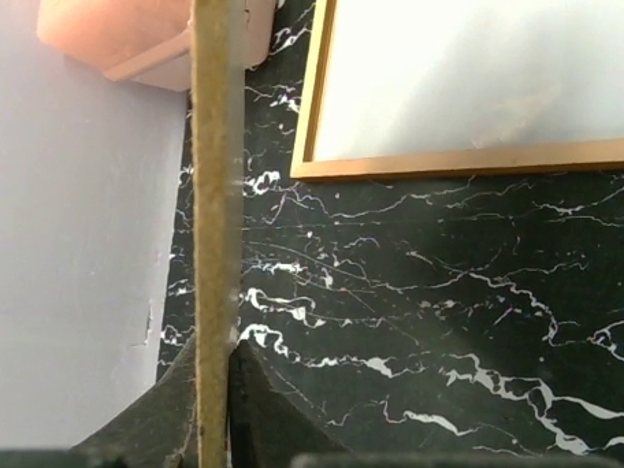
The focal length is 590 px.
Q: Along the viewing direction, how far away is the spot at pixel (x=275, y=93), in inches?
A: 26.8 in
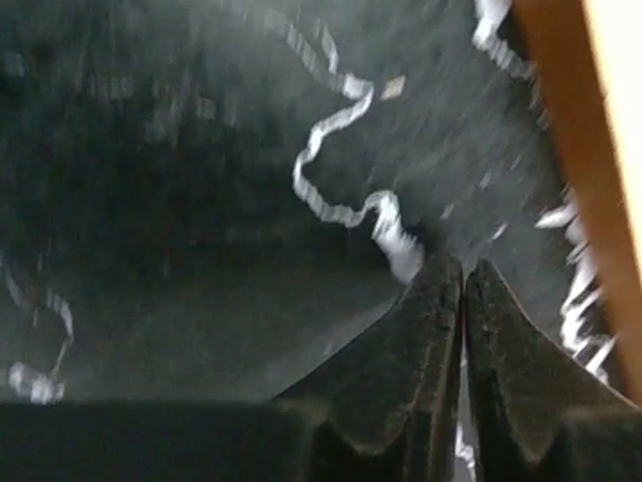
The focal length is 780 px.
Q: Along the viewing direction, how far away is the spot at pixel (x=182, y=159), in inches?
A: 4.3 in
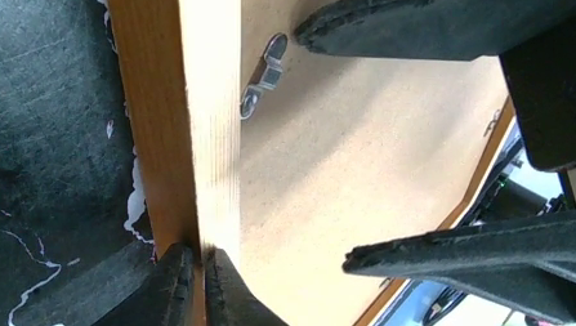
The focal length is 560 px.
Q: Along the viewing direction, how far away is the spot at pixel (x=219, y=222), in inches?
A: 5.4 in
